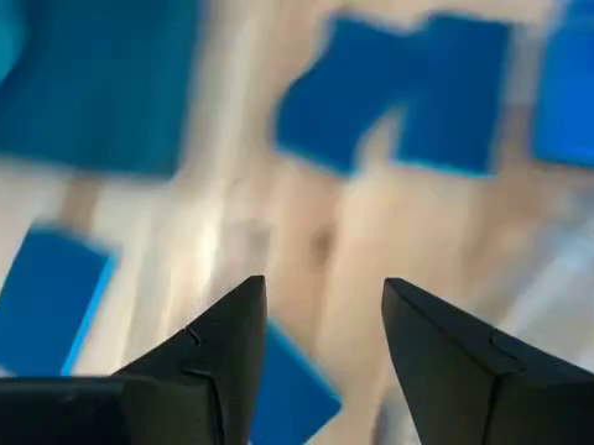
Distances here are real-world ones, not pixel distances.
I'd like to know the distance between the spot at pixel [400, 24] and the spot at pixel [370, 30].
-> 2.4 cm
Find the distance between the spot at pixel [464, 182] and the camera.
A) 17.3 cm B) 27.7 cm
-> B) 27.7 cm
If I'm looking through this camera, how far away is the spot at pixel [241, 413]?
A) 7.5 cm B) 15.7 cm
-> A) 7.5 cm
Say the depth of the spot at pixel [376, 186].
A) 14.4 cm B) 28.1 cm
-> B) 28.1 cm
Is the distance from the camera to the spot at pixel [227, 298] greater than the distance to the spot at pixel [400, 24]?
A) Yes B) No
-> B) No
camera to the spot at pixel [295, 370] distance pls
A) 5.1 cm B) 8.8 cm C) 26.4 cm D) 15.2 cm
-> C) 26.4 cm
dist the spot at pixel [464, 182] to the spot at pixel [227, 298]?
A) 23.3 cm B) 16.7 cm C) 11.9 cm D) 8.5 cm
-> A) 23.3 cm
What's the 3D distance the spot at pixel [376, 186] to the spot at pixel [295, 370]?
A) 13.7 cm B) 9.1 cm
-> A) 13.7 cm
